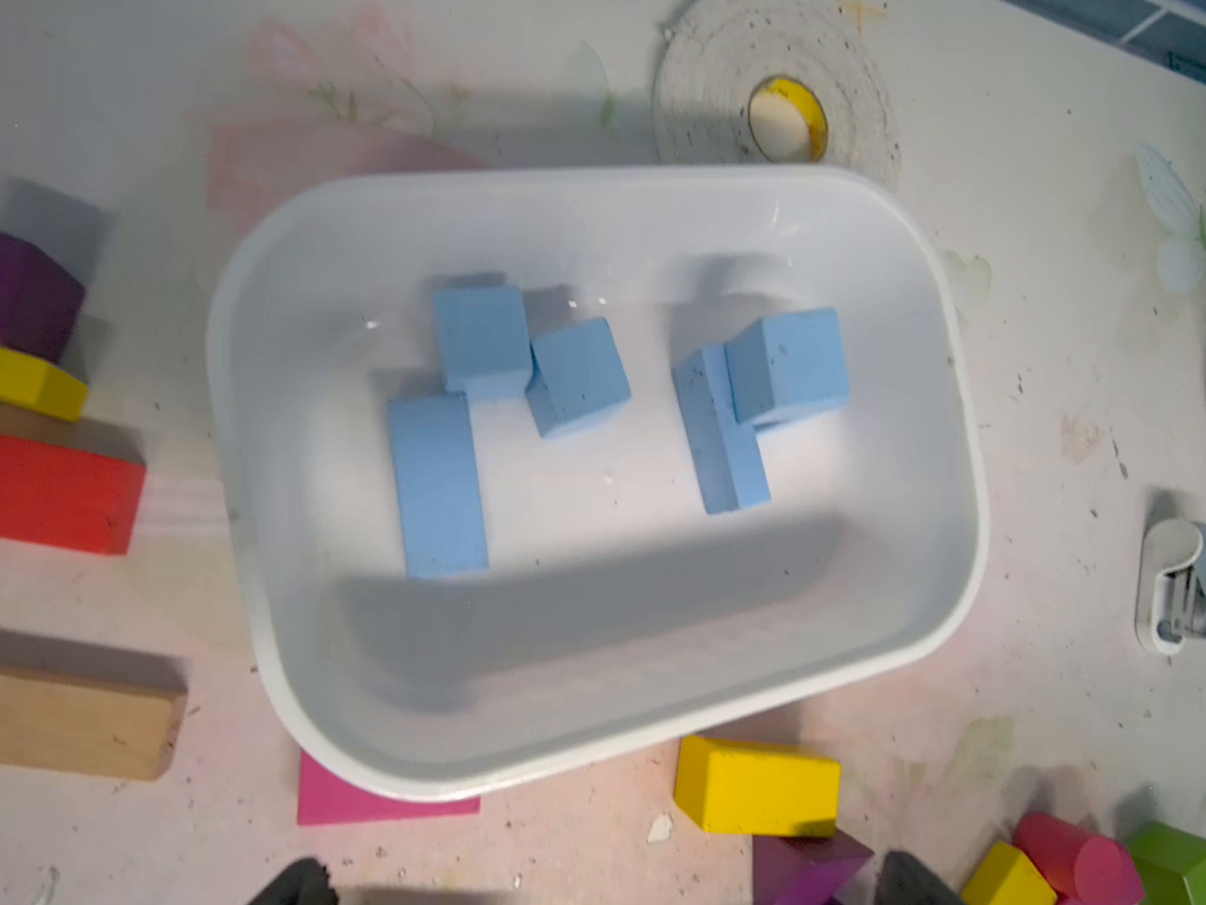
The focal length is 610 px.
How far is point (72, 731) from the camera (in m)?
0.186
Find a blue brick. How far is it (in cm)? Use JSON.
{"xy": [429, 421], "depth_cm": 21.8}
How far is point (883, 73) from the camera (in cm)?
30.2
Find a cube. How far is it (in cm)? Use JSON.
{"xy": [580, 388], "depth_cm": 22.0}
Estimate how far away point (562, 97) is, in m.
0.253
